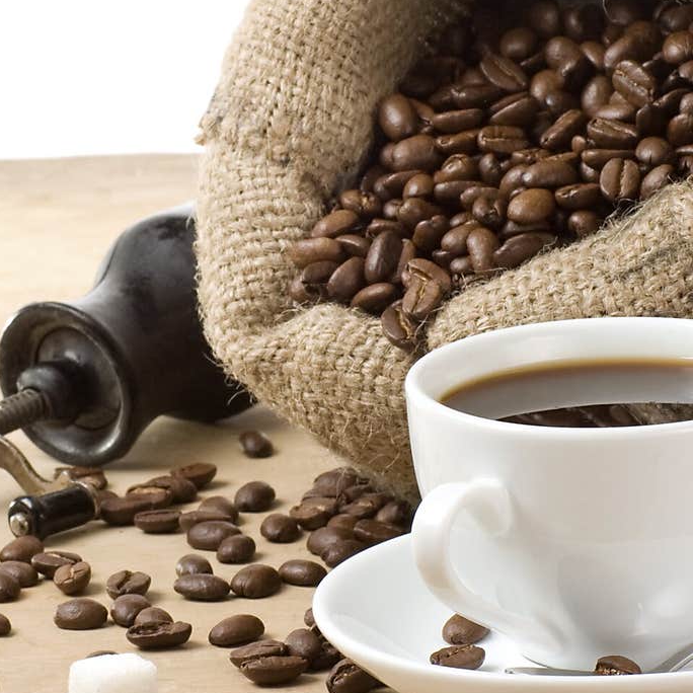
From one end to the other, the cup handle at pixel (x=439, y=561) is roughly 3.5cm.
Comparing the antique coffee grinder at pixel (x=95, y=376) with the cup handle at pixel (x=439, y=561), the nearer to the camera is the cup handle.
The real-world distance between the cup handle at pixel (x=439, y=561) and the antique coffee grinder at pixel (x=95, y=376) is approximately 25.3cm.
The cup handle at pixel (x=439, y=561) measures 2.0cm across.
